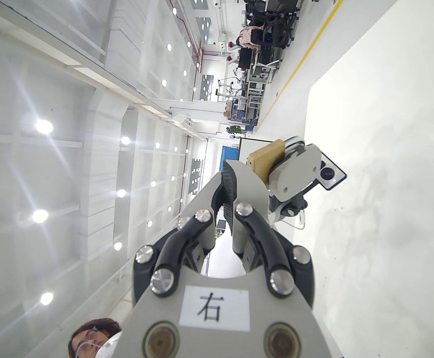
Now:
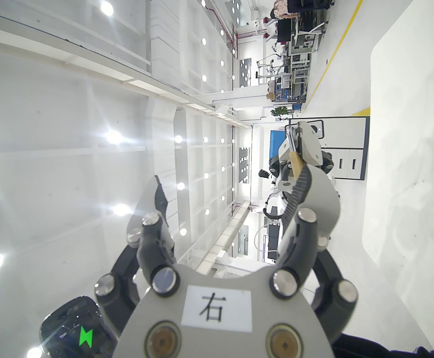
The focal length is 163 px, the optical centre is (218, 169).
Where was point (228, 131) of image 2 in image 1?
[183, 140]
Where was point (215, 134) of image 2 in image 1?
[169, 141]
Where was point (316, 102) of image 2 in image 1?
[265, 127]
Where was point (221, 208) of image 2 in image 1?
[166, 220]
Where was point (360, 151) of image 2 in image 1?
hidden
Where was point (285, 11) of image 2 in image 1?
[248, 40]
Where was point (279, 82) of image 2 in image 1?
[236, 103]
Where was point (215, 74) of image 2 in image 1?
[177, 82]
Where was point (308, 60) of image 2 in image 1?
[262, 89]
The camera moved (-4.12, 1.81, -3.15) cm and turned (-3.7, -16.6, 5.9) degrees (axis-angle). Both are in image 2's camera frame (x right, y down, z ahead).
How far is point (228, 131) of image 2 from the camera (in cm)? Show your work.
In image 1: (183, 140)
Lens distortion: small
With the camera's turn undone = (183, 140) rotated by (3.7, 16.6, -5.9) degrees = (227, 131)
Parallax in x = 227 − 228 = -1 px, too small to triangulate
Depth ≈ 646.0 cm
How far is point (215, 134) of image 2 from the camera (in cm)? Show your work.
In image 1: (169, 141)
Lens distortion: small
With the camera's turn undone = (169, 141) rotated by (3.7, 16.6, -5.9) degrees = (214, 134)
Parallax in x = 214 − 215 = -1 px, too small to triangulate
Depth ≈ 567.3 cm
